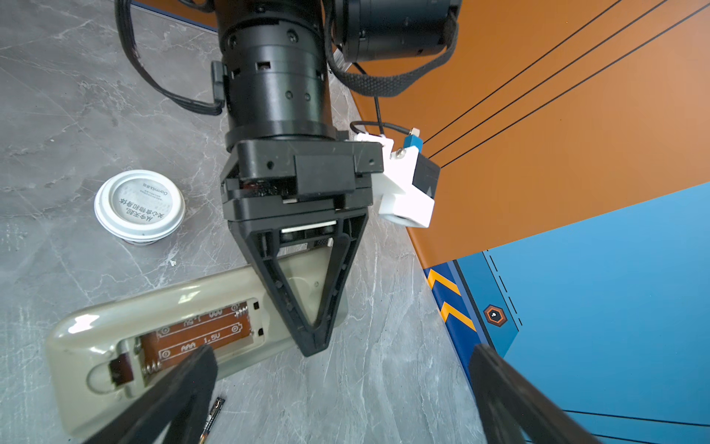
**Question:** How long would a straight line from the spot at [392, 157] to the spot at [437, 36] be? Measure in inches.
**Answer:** approximately 2.8 inches

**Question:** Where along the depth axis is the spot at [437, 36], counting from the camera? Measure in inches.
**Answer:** approximately 5.4 inches

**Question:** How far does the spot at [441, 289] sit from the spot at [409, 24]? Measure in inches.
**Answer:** approximately 24.5 inches

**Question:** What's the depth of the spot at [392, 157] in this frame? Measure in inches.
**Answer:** approximately 7.2 inches

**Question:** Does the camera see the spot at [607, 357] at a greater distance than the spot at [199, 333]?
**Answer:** yes

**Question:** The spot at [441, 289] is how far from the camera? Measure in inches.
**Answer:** approximately 25.5 inches

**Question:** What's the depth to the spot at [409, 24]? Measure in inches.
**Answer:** approximately 5.1 inches

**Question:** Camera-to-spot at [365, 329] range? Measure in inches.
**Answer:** approximately 18.2 inches

